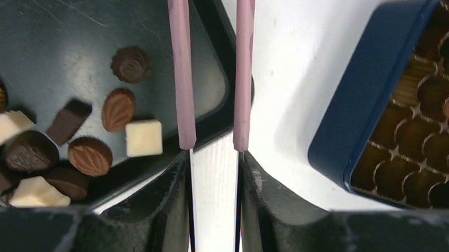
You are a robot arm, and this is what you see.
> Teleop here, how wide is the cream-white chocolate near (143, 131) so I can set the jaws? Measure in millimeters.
Probably around 27 millimeters.
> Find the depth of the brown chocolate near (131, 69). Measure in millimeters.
209 millimeters, roughly.
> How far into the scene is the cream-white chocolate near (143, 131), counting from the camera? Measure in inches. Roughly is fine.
9 inches from the camera.
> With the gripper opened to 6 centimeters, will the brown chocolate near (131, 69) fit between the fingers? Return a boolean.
true
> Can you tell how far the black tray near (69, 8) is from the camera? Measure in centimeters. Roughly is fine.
Approximately 20 centimeters.
